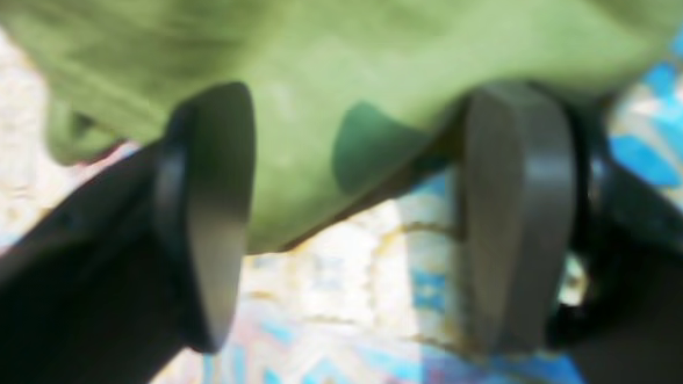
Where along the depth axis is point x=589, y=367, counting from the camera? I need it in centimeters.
The depth is 9.3 cm.
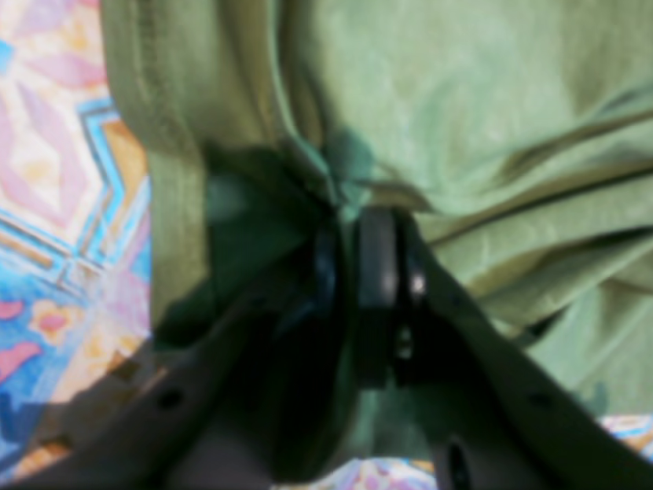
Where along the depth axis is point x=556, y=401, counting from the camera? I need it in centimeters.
The depth is 6.1 cm.
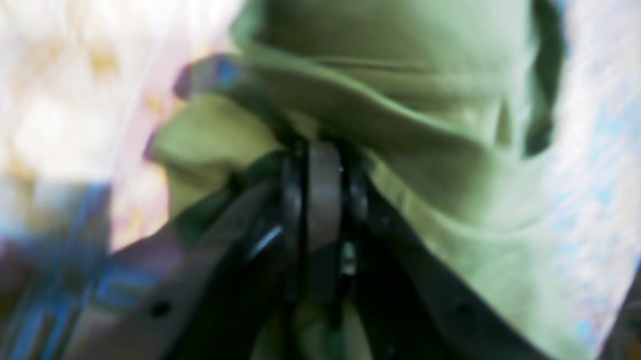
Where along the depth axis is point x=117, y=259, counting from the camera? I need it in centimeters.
The depth is 10.8 cm.
